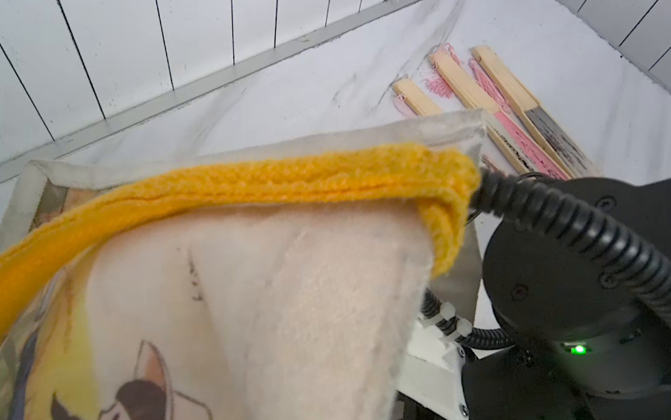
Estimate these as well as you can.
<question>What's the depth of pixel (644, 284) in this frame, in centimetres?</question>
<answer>9.9</answer>
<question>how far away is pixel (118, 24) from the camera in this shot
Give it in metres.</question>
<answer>0.374</answer>
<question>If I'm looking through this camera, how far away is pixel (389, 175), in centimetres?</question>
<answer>8.2</answer>
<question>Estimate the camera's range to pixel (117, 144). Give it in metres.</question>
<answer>0.396</answer>
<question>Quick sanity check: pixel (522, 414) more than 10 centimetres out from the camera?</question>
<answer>yep</answer>
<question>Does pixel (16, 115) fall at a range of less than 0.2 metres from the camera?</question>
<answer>nope</answer>
